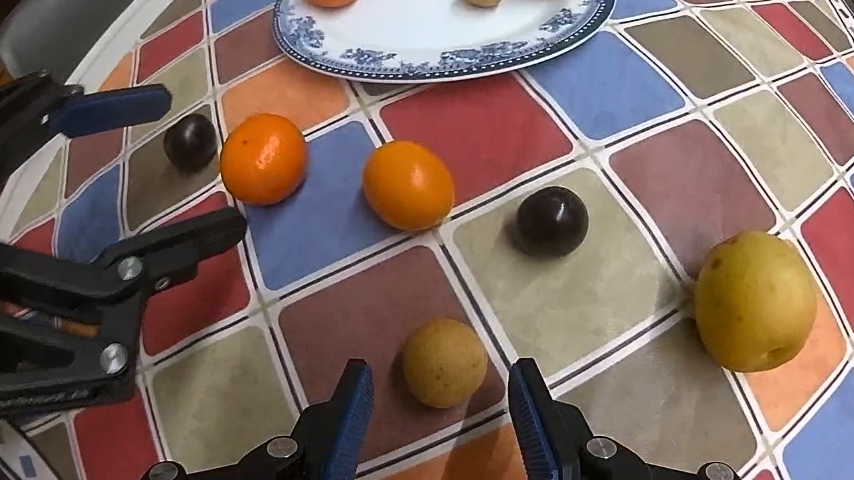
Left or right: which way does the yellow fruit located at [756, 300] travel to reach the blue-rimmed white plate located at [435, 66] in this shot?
Left

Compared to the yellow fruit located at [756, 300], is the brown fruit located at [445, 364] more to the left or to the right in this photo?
Left

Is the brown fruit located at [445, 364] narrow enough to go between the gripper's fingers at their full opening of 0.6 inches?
No

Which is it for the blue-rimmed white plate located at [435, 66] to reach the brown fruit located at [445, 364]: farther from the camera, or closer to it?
Closer

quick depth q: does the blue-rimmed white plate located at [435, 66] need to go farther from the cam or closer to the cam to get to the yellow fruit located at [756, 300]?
Closer

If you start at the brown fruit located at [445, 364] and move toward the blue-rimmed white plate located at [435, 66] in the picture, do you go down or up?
Up

